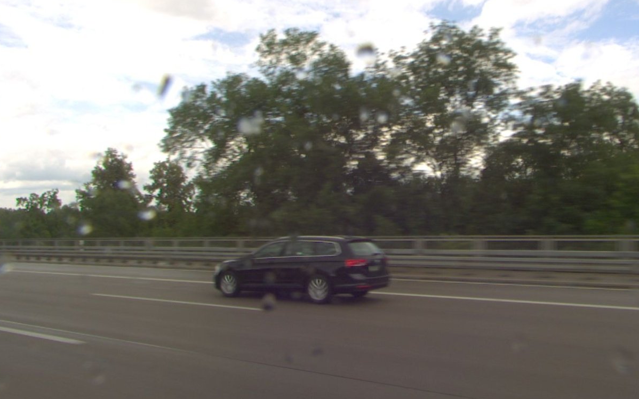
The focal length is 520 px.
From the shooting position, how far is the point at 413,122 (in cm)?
2689

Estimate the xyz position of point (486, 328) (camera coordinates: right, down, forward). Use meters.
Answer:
(2.63, 1.96, 7.92)

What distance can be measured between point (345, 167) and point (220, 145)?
14990 mm

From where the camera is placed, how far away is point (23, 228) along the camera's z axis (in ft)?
220

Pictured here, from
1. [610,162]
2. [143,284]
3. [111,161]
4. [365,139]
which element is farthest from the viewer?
[111,161]

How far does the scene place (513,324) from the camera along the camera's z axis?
27.2 feet

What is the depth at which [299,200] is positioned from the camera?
27332 millimetres

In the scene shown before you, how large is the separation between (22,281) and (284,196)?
52.8 feet

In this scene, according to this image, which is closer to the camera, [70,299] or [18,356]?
[18,356]

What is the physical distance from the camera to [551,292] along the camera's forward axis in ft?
42.0

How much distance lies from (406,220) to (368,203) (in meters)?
2.43

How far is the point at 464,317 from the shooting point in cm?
904

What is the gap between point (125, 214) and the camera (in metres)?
44.3

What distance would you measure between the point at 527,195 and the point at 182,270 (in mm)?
20871

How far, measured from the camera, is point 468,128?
36775 millimetres

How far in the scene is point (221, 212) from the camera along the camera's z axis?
120ft

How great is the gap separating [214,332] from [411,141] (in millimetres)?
23734

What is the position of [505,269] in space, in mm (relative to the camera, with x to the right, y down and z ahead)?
(6156, 2226, 16699)

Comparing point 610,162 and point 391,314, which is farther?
point 610,162

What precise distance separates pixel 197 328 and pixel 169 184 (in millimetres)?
69761

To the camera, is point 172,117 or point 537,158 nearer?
point 537,158

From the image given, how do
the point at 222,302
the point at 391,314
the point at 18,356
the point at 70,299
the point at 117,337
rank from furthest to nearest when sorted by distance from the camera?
the point at 70,299, the point at 222,302, the point at 391,314, the point at 117,337, the point at 18,356

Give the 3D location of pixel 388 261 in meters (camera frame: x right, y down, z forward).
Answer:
(1.45, 1.24, 10.79)
